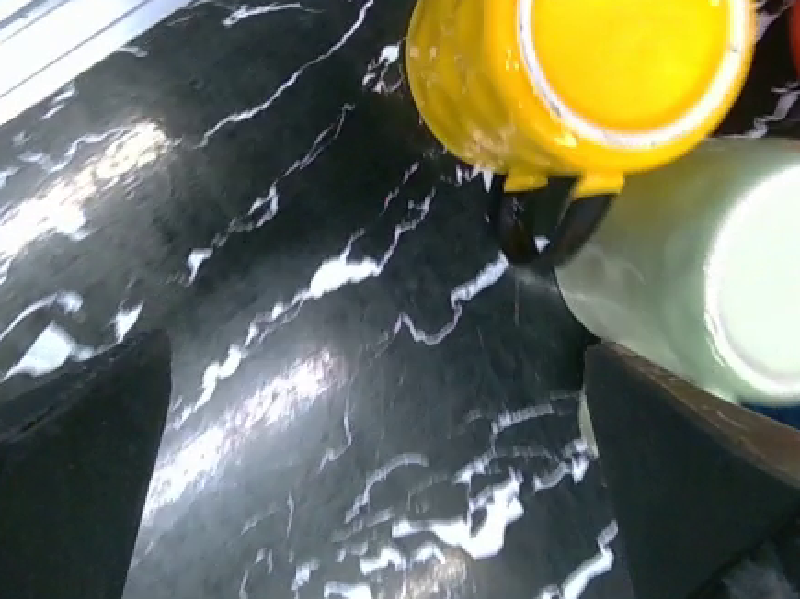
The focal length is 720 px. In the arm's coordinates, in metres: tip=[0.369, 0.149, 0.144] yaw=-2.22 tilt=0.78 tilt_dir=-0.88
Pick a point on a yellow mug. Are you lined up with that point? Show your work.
Yellow mug: pixel (582, 43)
Where the gripper would land if it went straight down: (310, 274)
Gap right in the picture ≈ 0.062 m
Gap up in the picture ≈ 0.074 m
Picture right, in the arm's axes = (cos(yaw), sin(yaw)) = (cos(-2.22), sin(-2.22)) = (-0.605, -0.797)
Picture up, in the arm's axes = (-sin(yaw), cos(yaw)) = (0.797, -0.605)
Move = gap right × picture right + gap up × picture up = 0.062 × (-0.605, -0.797) + 0.074 × (0.797, -0.605) = (0.021, -0.094) m
Target = tip + move = (0.369, 0.149) + (0.021, -0.094) = (0.390, 0.055) m
Length of the move = √(0.021² + (-0.094)²) = 0.096 m
Lined up (within 0.02 m)? 0.096 ≥ 0.02, so no
